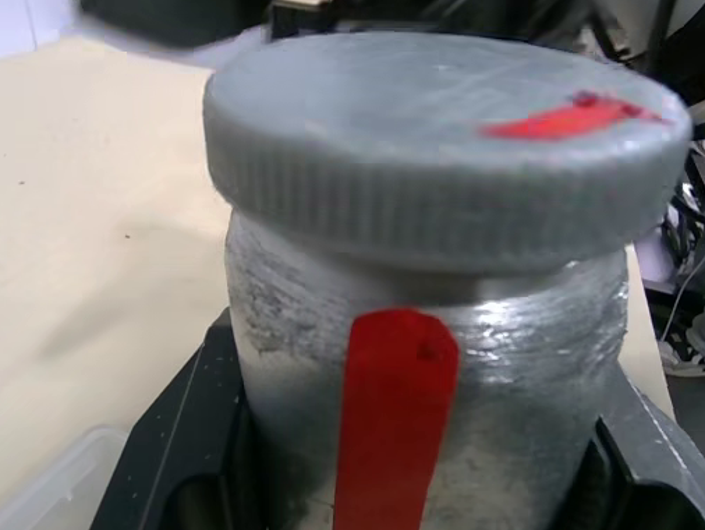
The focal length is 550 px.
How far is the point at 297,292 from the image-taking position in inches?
2.16

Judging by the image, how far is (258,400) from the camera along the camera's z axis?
62mm

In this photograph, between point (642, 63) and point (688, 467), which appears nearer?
point (688, 467)

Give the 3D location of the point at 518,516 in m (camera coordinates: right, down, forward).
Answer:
(0.019, 0.028, 0.061)

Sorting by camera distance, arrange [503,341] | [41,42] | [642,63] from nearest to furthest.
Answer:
[503,341] → [642,63] → [41,42]

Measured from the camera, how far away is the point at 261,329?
5.8 cm

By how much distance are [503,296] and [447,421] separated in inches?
0.53

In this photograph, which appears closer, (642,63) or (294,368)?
(294,368)

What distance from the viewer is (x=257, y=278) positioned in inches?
2.25

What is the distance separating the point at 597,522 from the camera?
0.198 ft

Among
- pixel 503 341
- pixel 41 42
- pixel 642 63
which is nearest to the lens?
pixel 503 341

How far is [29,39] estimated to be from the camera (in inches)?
28.47

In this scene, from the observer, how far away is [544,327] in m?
0.054

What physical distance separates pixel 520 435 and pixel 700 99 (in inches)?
10.29

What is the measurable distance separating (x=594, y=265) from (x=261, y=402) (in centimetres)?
3.9

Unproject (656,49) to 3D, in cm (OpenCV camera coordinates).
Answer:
(12.6, -8.9, 22.6)

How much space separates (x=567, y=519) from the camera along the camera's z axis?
0.215ft

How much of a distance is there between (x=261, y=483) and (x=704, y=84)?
270 mm

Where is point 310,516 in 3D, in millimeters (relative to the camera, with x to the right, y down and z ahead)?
(-5, 29, 63)

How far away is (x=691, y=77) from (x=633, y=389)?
9.14 inches

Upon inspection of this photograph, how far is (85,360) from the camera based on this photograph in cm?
30.1

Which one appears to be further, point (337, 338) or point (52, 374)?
point (52, 374)

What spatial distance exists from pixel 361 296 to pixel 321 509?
26 millimetres
